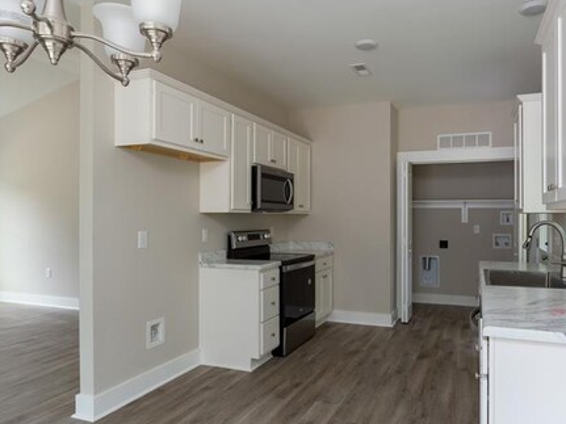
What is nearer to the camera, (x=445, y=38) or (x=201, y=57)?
(x=445, y=38)

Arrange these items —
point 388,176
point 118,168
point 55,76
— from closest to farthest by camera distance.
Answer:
point 118,168 → point 388,176 → point 55,76

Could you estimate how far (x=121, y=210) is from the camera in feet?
9.54

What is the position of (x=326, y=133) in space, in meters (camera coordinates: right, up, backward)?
(0.55, 0.97, -5.03)

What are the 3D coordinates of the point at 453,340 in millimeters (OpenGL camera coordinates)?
(1774, -1335, -4048)

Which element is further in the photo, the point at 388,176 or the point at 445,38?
the point at 388,176

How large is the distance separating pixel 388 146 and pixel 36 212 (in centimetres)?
503

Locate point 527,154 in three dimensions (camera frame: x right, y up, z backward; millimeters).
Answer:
(1629, 386, -2545)

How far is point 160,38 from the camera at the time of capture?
148cm

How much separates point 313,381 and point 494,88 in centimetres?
332

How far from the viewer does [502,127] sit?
4.42 metres

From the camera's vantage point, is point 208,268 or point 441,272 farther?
point 441,272

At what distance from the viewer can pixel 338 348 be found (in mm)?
3921

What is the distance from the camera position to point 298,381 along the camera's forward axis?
10.5 ft

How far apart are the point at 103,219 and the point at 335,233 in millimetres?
2804

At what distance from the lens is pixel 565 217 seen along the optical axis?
291 centimetres

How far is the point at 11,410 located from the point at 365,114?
4.12 meters

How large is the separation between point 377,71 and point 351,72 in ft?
0.80

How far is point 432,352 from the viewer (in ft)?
12.2

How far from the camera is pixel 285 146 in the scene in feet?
14.6

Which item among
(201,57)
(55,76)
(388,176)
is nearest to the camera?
(201,57)

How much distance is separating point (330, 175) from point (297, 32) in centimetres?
224

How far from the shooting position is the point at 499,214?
5.45 m
